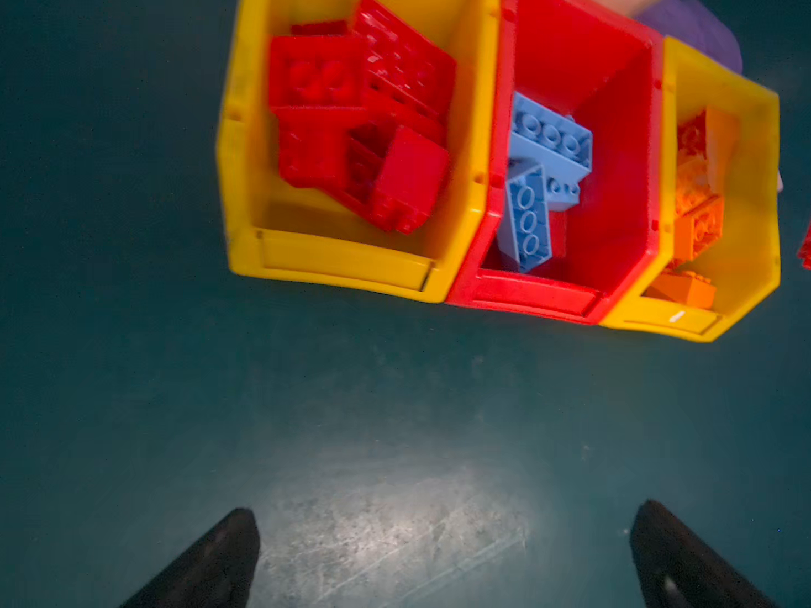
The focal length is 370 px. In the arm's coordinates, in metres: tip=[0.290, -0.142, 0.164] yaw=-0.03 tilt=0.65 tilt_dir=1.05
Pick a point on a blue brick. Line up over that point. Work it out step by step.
Blue brick: pixel (523, 233)
Going straight down, the gripper lands at: (354, 410)
Offset right in the picture ≈ 0.106 m
Offset up in the picture ≈ 0.110 m
Picture right, in the arm's axes = (cos(yaw), sin(yaw)) = (cos(-0.03), sin(-0.03)) = (1.000, -0.030)
Picture up, in the arm's axes = (-sin(yaw), cos(yaw)) = (0.030, 1.000)
Move = offset right × picture right + offset up × picture up = 0.106 × (1.000, -0.030) + 0.110 × (0.030, 1.000) = (0.109, 0.107) m
New position = tip + move = (0.290, -0.142) + (0.109, 0.107) = (0.399, -0.035) m
Distance to move = √(0.109² + 0.107²) = 0.153 m
Lined up to begin with (within 0.02 m)? 0.153 ≥ 0.02, so no
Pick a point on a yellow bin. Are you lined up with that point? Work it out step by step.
Yellow bin: pixel (295, 238)
Going straight down, the gripper lands at: (354, 410)
Offset right in the picture ≈ -0.039 m
Offset up in the picture ≈ 0.091 m
Picture right, in the arm's axes = (cos(yaw), sin(yaw)) = (cos(-0.03), sin(-0.03)) = (1.000, -0.030)
Picture up, in the arm's axes = (-sin(yaw), cos(yaw)) = (0.030, 1.000)
Move = offset right × picture right + offset up × picture up = -0.039 × (1.000, -0.030) + 0.091 × (0.030, 1.000) = (-0.036, 0.092) m
New position = tip + move = (0.290, -0.142) + (-0.036, 0.092) = (0.254, -0.050) m
Distance to move = √((-0.036)² + 0.092²) = 0.099 m
Lined up (within 0.02 m)? 0.099 ≥ 0.02, so no
